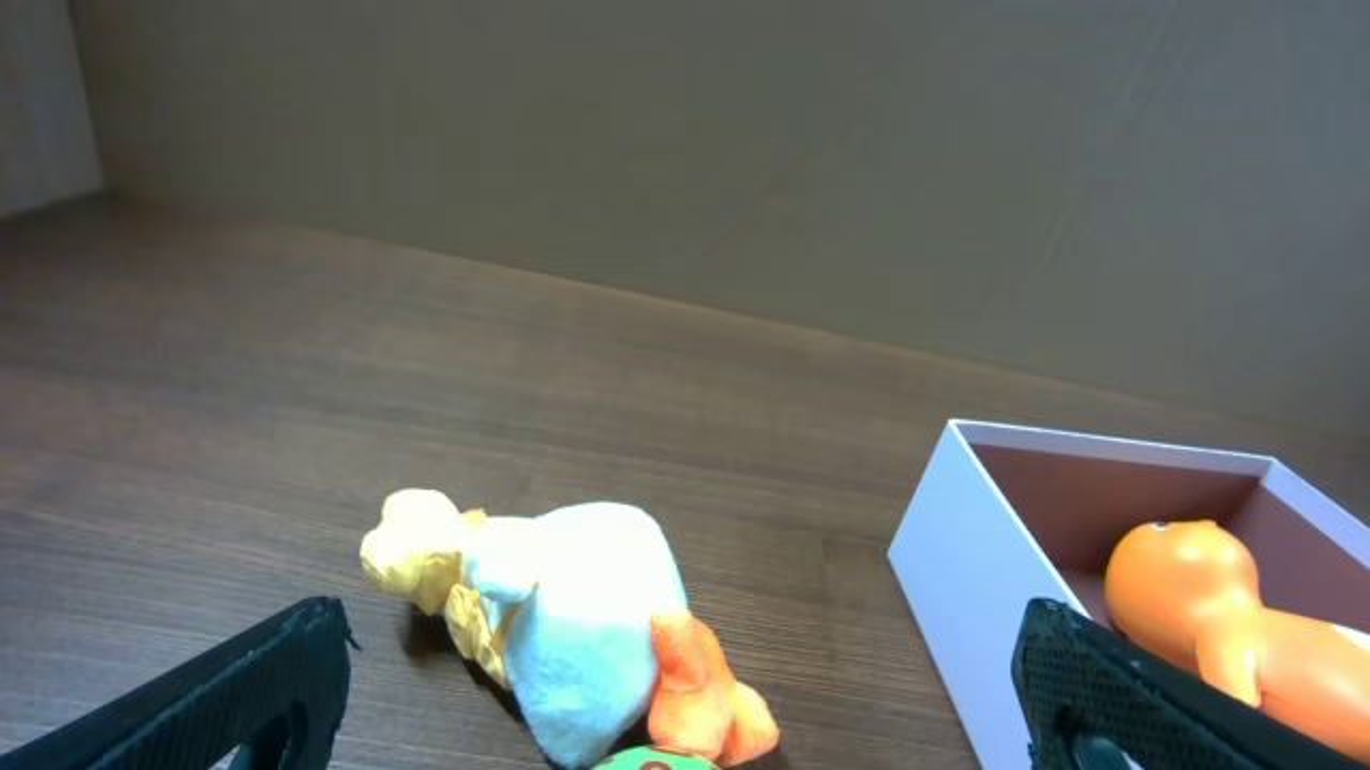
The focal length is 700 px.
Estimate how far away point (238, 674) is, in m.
0.073
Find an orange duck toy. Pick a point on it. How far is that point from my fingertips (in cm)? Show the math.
Where the fingertips would meet: pixel (679, 633), depth: about 9.5 cm
Orange duck toy: pixel (711, 724), depth: about 24.1 cm
Ahead = object depth - fingertip depth = 24.1 - 9.5 = 14.6 cm
Right of the fingertips: about 1.0 cm
Down from the fingertips: about 8.3 cm
Straight-line distance = sqrt(ahead^2 + right^2 + down^2) = sqrt(14.6^2 + 1.0^2 + 8.3^2) = 16.8 cm
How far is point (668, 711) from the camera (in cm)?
23.9
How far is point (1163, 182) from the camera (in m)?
0.547
